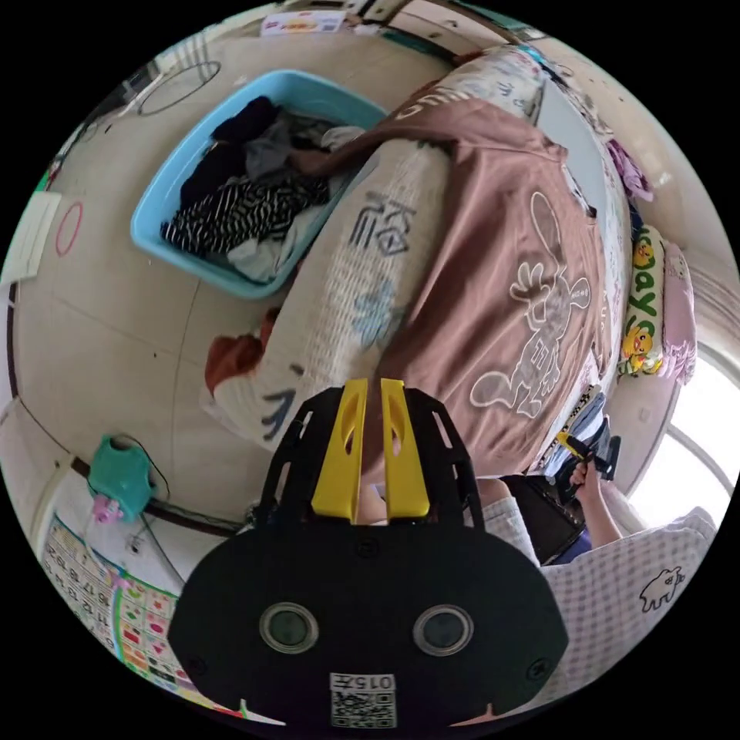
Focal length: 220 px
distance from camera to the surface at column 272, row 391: 0.222m
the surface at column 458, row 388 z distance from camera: 0.268m
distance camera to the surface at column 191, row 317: 0.506m
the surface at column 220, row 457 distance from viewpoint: 0.717m
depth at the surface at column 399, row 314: 0.220m
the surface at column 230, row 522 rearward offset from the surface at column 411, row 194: 0.675m
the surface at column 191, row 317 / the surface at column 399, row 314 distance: 0.657m
